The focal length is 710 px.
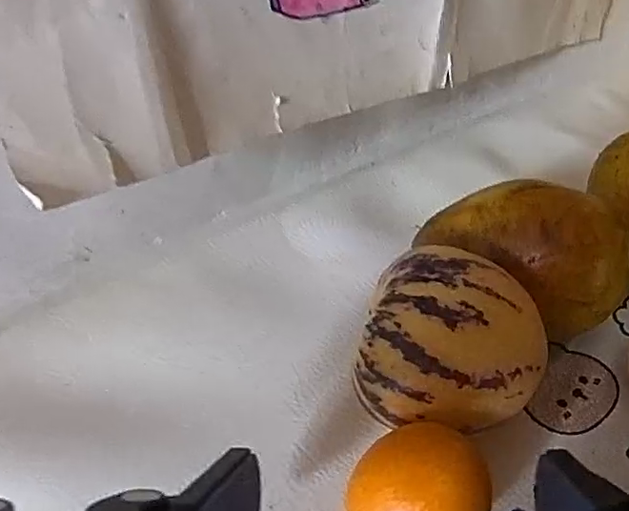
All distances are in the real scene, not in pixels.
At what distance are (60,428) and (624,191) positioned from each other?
0.206 m

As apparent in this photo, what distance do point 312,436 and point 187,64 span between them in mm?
117

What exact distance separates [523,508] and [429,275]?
0.069 m

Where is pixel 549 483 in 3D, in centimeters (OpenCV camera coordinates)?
(4.2, 4.1, 11.8)

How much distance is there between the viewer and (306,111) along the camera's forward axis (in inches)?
9.91

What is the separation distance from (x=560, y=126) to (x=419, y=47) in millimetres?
118

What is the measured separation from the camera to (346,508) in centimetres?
15.8

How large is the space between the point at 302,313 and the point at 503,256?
0.069m

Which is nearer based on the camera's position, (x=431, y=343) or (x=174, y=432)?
(x=431, y=343)

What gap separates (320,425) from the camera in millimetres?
196

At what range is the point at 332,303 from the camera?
0.777 ft

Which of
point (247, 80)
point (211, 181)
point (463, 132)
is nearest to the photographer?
point (247, 80)

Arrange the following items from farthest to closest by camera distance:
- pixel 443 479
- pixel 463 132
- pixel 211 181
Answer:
pixel 463 132 → pixel 211 181 → pixel 443 479

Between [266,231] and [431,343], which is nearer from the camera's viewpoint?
[431,343]

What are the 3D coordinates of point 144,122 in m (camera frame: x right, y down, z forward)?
(-0.050, -0.039, 0.200)

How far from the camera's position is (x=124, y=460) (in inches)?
7.13

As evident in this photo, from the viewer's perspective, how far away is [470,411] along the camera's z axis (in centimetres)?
16.8

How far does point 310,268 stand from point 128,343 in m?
0.071

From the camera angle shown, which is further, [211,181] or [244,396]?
[211,181]

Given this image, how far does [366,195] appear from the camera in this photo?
0.287 meters

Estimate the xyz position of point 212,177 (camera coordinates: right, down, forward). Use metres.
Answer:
(-0.037, -0.028, 0.254)

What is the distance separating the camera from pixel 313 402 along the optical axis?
0.666ft

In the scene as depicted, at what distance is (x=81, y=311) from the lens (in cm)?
22.4
